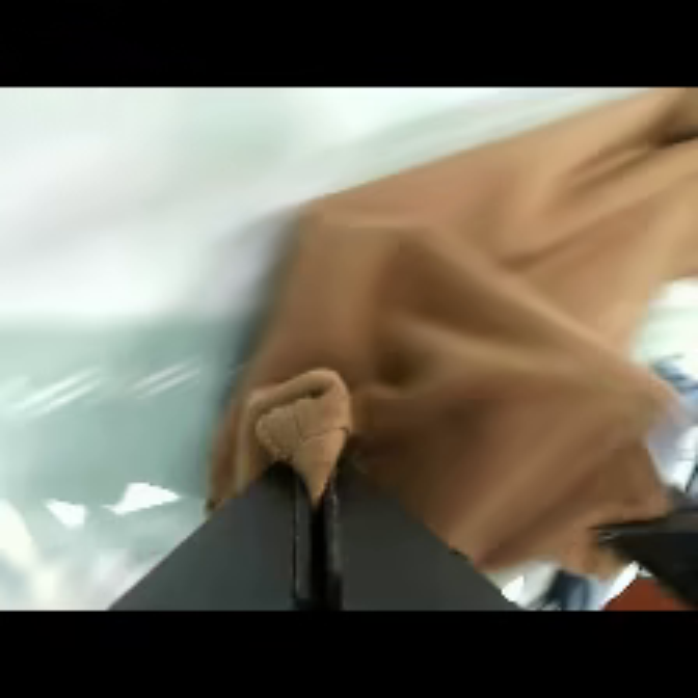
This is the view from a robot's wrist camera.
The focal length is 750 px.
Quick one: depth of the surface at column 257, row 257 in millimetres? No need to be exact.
225 mm

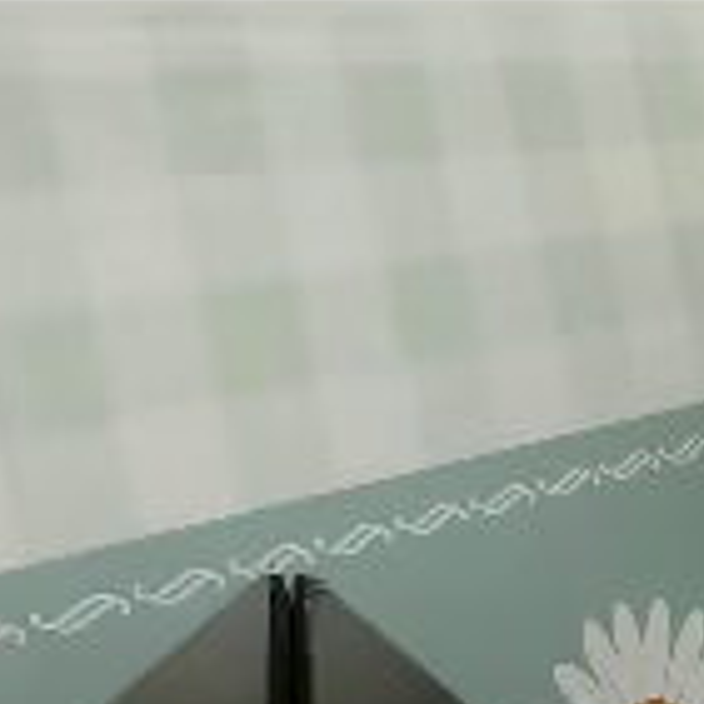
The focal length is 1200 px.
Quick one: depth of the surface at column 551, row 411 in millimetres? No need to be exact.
475 mm

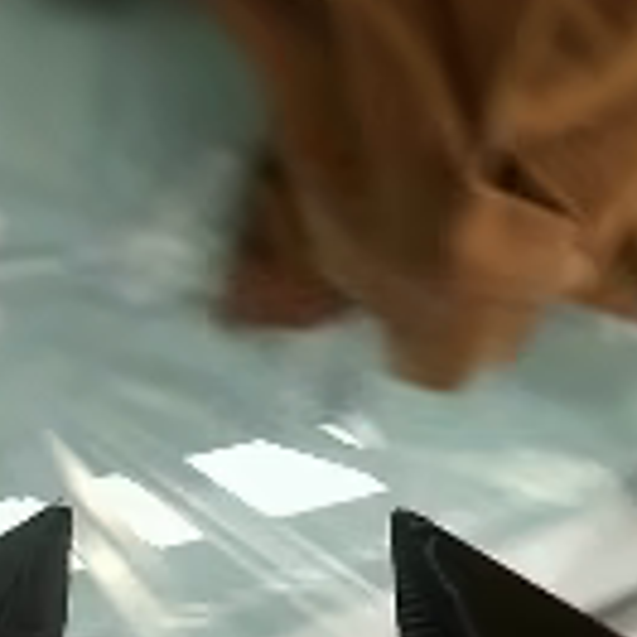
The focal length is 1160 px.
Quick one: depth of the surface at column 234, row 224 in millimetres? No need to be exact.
292 mm

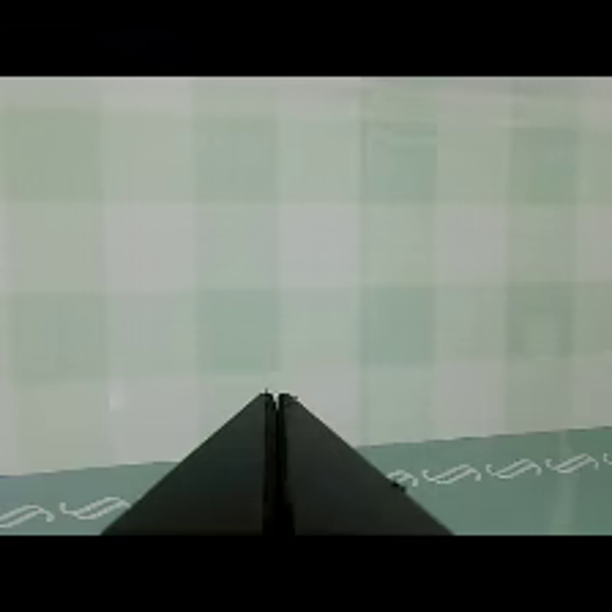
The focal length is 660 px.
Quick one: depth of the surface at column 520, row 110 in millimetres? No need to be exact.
321 mm

